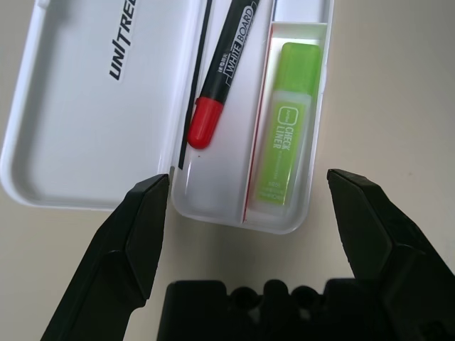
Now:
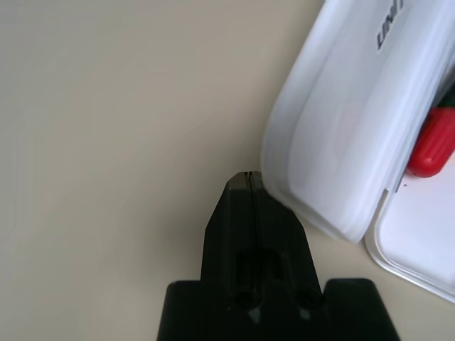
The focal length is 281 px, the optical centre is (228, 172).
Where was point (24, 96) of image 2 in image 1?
out of view
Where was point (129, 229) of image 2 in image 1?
[18, 245]
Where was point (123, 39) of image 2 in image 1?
out of view
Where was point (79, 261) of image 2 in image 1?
out of view
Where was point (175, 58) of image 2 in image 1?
hidden
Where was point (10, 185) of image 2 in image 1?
out of view
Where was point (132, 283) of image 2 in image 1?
[32, 283]
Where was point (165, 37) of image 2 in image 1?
[3, 85]
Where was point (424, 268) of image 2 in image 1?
[212, 208]
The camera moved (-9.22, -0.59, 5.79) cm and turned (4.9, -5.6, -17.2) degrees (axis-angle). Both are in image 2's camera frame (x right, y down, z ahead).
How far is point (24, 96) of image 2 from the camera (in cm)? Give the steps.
Match in image 1: out of view, so can't triangulate
Depth by eye ≈ 20.6 cm
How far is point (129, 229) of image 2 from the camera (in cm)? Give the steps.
Match in image 1: (18, 245)
Lens distortion: small
With the camera's turn undone = (18, 245) rotated by (-4.9, 5.6, 17.2) degrees = (40, 206)
Shift in x = 40 − 129 = -89 px
Pixels from centre = 40 − 228 = -188 px
Depth = (focal length × move right − pixels from centre × move ahead) / shift = (281 × (-9.22) − (-188) × 5.79) / (-89) = (-2590.82 − (-1088.52)) / (-89) = -1502.3 / (-89) = 16.9 cm
